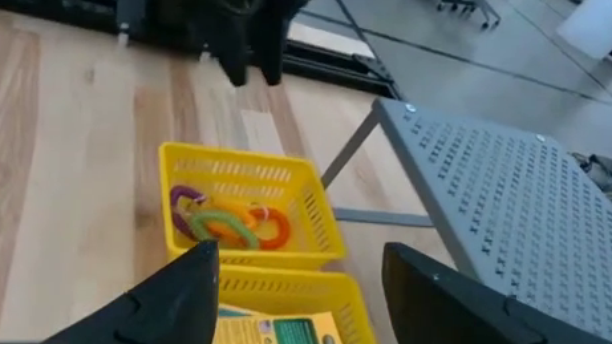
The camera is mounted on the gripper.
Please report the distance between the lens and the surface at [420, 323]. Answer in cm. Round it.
It's roughly 9 cm from the lens.
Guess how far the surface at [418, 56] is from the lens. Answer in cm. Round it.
The surface at [418, 56] sits about 361 cm away.
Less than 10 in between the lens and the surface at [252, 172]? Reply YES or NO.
NO
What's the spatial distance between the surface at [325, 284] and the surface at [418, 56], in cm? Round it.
It comes to 354 cm.
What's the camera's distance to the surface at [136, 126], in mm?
The camera is 439 mm from the surface at [136, 126].
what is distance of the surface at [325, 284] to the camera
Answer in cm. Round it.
I'd estimate 34 cm.
